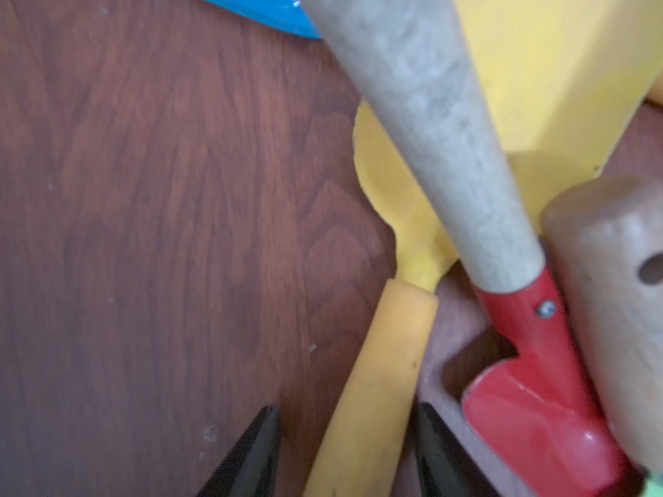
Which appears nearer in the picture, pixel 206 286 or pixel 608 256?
pixel 608 256

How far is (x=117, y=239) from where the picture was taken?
0.098m

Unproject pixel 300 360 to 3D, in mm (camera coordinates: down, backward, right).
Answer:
(34, -91, -10)

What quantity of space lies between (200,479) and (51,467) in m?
0.051

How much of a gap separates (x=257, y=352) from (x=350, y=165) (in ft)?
0.214

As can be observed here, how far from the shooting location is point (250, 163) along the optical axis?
9.6cm

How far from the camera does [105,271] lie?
0.098m

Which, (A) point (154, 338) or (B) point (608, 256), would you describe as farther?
(A) point (154, 338)

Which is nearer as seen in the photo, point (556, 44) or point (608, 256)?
point (608, 256)

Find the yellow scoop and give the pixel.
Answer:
(386, 357)

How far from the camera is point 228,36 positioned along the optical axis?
97 mm

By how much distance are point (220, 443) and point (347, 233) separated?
77 mm

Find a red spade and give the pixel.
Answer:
[533, 387]

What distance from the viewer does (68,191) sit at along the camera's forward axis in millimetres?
100

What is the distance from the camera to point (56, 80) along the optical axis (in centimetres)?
10.2

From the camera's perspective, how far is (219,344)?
3.70 inches

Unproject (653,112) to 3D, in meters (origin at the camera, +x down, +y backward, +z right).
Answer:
(-0.042, -0.086, 0.105)

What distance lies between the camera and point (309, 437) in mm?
90

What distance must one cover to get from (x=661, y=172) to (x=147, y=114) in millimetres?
171
